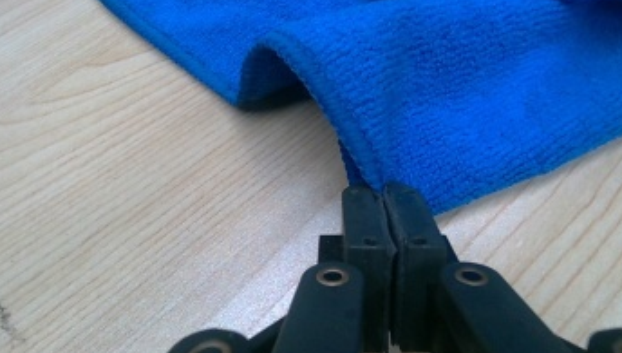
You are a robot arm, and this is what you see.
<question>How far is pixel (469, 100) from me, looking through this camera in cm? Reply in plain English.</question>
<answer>Pixel (469, 100) lies at roughly 10.7 centimetres from the camera.</answer>
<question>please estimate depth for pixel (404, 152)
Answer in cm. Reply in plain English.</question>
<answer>As far as I can tell, pixel (404, 152) is 9.8 centimetres from the camera.</answer>
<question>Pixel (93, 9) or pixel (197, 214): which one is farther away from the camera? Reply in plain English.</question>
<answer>Seen from the camera, of pixel (93, 9) and pixel (197, 214) the further one is pixel (93, 9).</answer>
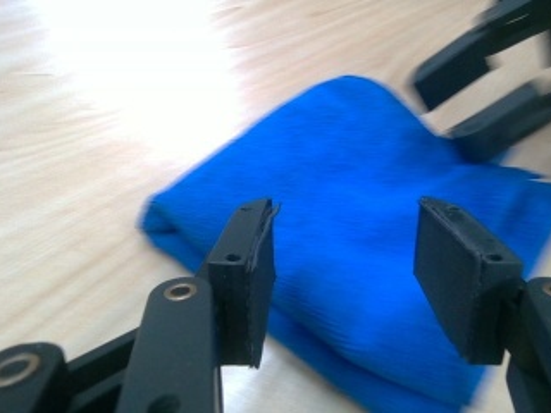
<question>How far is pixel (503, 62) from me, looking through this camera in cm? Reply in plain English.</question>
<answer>Pixel (503, 62) lies at roughly 29.6 centimetres from the camera.</answer>
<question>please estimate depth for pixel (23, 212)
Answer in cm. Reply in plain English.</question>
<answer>As far as I can tell, pixel (23, 212) is 18.6 centimetres from the camera.</answer>
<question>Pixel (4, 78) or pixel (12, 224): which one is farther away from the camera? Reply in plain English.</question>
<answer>Seen from the camera, of pixel (4, 78) and pixel (12, 224) the further one is pixel (4, 78).</answer>
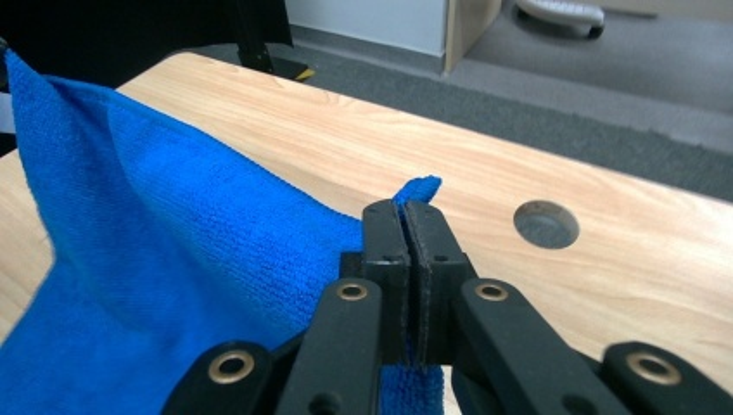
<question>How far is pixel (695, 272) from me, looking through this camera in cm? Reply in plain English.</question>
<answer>Pixel (695, 272) lies at roughly 26.5 centimetres from the camera.</answer>
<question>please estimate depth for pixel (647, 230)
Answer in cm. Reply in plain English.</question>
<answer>As far as I can tell, pixel (647, 230) is 29.0 centimetres from the camera.</answer>
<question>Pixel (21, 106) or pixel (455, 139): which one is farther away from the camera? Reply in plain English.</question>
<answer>Seen from the camera, of pixel (21, 106) and pixel (455, 139) the further one is pixel (455, 139).</answer>
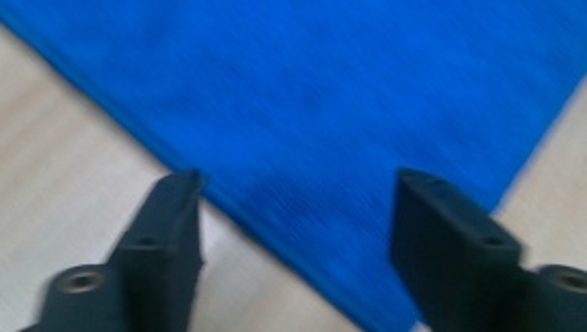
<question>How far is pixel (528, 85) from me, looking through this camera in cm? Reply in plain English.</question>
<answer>Pixel (528, 85) lies at roughly 19.6 centimetres from the camera.</answer>
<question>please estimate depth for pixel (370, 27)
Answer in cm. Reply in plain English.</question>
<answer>As far as I can tell, pixel (370, 27) is 19.0 centimetres from the camera.</answer>
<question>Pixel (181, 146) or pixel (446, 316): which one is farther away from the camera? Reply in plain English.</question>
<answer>Seen from the camera, of pixel (181, 146) and pixel (446, 316) the further one is pixel (181, 146).</answer>
